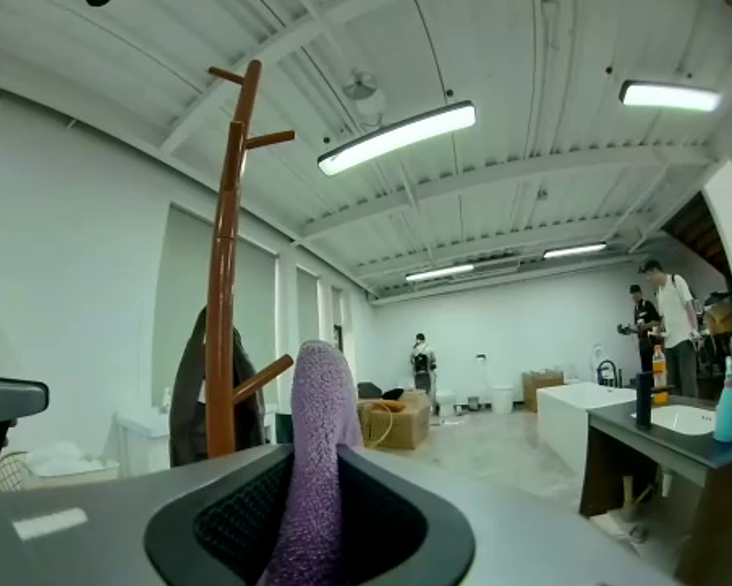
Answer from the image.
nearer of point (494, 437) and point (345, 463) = Point (345, 463).
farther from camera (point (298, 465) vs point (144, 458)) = Point (144, 458).
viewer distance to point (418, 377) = 4.39 m.
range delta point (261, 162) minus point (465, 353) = -2.62 m.
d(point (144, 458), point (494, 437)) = 3.63 m.
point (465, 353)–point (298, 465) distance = 5.10 m.
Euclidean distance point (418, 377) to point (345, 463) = 4.67 m.
